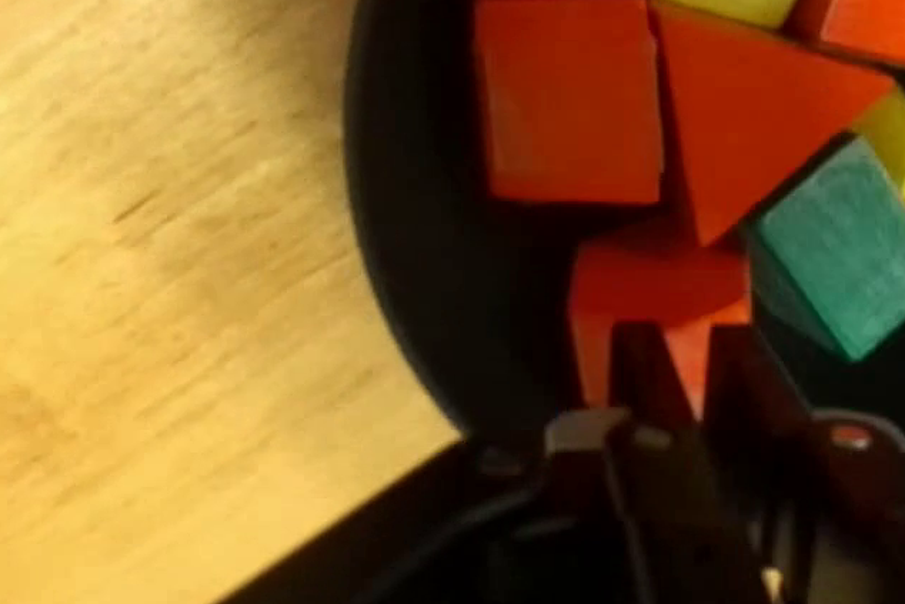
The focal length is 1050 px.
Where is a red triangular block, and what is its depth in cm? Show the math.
Pixel: (767, 96)
Edge pixels: (667, 7), (800, 168)
Size in pixels = √((800 - 667)² + (168 - 7)²) = 209 px
True size ≈ 3.7 cm
Depth = focal length × true size / size in pixels = 1050 × 3.7 / 209 = 18.6 cm
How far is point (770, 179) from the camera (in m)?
0.188
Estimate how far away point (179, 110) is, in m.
0.225
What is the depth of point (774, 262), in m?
0.201
